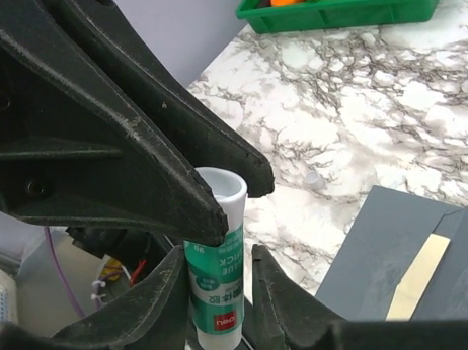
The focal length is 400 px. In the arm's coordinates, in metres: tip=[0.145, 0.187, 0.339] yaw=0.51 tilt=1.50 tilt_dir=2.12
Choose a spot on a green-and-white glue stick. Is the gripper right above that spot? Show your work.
Green-and-white glue stick: at (216, 267)
Where the gripper would land: (221, 254)
Offset right in the picture ≈ 0.010 m
Offset up in the picture ≈ -0.016 m
Picture right, in the arm's axes = (cos(yaw), sin(yaw)) = (cos(0.51), sin(0.51)) = (0.873, 0.488)
Picture up, in the arm's axes = (-sin(yaw), cos(yaw)) = (-0.488, 0.873)
Move = offset right · picture right + offset up · picture up = 0.010 · (0.873, 0.488) + (-0.016) · (-0.488, 0.873) = (0.017, -0.009) m
Goal = tip + move = (0.145, 0.187) + (0.017, -0.009) = (0.162, 0.178) m
Distance to move = √(0.017² + (-0.009)²) = 0.019 m
Lined up (within 0.02 m)? 0.019 < 0.02, so yes
